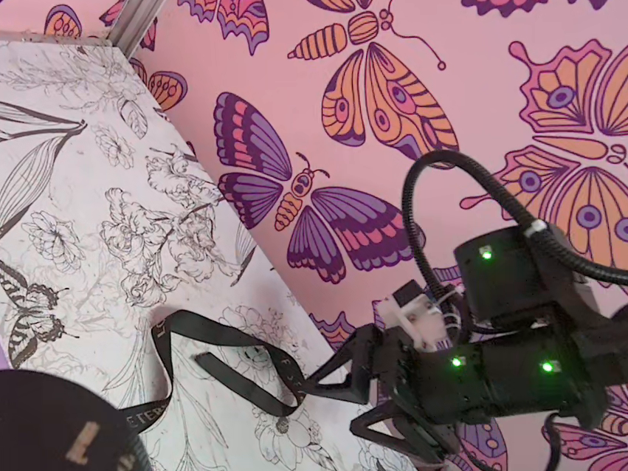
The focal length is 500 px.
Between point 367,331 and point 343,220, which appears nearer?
point 367,331

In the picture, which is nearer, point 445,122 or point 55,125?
point 55,125

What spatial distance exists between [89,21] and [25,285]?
451 millimetres

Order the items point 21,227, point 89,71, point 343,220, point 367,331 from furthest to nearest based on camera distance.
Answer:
point 343,220 → point 89,71 → point 367,331 → point 21,227

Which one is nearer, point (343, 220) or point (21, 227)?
point (21, 227)

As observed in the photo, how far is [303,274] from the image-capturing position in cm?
73.8

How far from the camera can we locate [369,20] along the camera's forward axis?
64.3cm

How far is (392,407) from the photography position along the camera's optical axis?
0.458 meters

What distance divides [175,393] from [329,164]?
368 millimetres

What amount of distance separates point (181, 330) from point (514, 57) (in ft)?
1.394

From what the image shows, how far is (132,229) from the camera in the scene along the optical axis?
1.660 ft

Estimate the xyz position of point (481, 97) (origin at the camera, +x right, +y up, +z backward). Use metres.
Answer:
(0.163, 0.132, -0.624)

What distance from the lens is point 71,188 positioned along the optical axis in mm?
470

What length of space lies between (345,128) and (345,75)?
0.057 metres

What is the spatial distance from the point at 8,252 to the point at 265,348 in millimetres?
301

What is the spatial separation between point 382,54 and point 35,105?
15.72 inches

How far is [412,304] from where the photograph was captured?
52.3 cm

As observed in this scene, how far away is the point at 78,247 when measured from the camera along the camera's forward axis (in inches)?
17.07

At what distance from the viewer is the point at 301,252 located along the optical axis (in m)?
0.732

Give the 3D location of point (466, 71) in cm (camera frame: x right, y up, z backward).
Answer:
(14.8, 15.8, -62.4)

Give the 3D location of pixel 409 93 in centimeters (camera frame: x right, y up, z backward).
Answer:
(9.6, 14.8, -64.6)

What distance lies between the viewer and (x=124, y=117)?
61.4 cm

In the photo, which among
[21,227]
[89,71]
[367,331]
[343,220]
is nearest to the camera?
[21,227]
